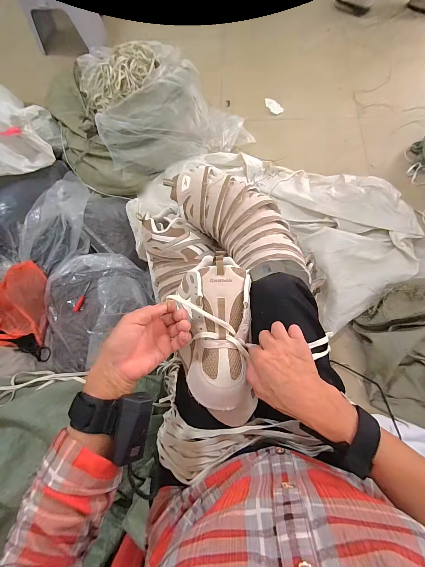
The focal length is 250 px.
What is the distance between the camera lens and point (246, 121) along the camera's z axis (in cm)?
112.7

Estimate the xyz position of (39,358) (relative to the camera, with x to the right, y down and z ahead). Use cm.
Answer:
(-48.9, 21.2, 71.2)

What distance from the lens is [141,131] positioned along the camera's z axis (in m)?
0.88

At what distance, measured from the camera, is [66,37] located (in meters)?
1.47

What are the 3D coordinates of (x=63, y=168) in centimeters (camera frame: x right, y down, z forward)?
(-57.6, -44.3, 96.9)

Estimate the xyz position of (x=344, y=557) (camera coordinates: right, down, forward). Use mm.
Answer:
(86, 179, 164)

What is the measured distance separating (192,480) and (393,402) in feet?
2.23

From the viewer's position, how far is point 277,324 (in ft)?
1.16

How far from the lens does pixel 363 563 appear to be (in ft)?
0.52

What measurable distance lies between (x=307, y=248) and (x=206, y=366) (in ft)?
2.12

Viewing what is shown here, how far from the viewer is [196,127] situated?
3.012 ft

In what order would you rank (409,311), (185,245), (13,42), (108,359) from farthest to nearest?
(13,42)
(409,311)
(185,245)
(108,359)

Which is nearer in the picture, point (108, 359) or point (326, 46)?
point (108, 359)

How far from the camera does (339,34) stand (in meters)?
1.31

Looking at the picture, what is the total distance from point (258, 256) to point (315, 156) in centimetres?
76.9

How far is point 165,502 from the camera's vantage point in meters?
0.35

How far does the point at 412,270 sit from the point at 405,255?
53 mm

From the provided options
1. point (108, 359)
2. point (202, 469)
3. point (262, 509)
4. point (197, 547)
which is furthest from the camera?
point (202, 469)

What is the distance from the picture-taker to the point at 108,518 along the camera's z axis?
572 millimetres

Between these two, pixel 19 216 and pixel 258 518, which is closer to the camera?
pixel 258 518

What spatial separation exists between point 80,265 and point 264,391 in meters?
0.68

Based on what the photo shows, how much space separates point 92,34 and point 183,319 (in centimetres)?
186.1

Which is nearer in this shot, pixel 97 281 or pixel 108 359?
pixel 108 359
